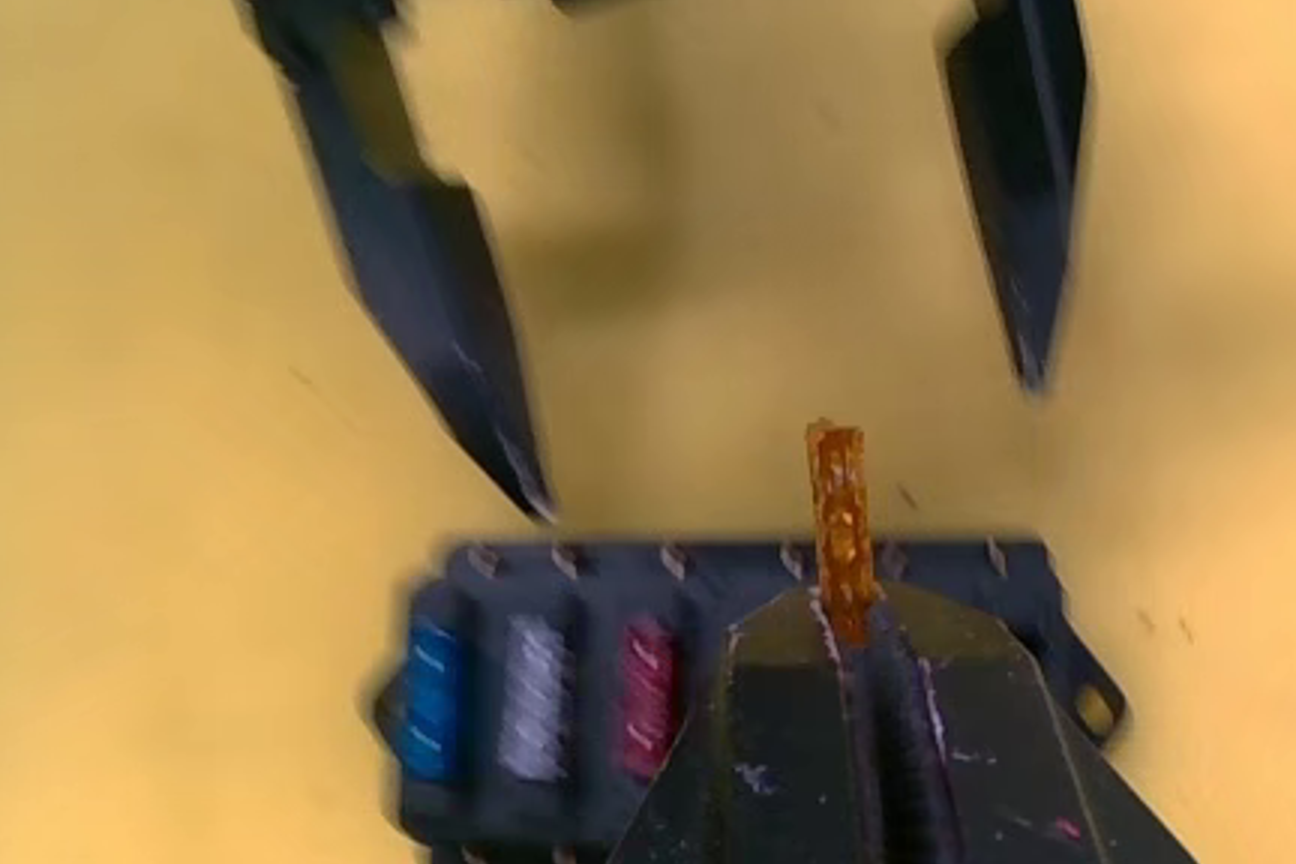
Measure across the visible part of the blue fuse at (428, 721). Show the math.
Physical size ≈ 2.2 cm
Endpoints: (426, 781), (432, 622)
Apparent size = √((432 - 426)² + (781 - 622)²) = 159 px
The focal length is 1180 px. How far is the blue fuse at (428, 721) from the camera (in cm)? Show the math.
Distance from the camera = focal length · physical size / apparent size = 1180 · 2.2 / 159 = 16.3 cm
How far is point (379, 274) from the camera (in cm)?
15.6
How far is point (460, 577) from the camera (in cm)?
16.7
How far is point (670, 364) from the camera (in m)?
0.19
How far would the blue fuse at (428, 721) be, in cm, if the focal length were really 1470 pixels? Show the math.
Distance from the camera = focal length · physical size / apparent size = 1470 · 2.2 / 159 = 20.3 cm
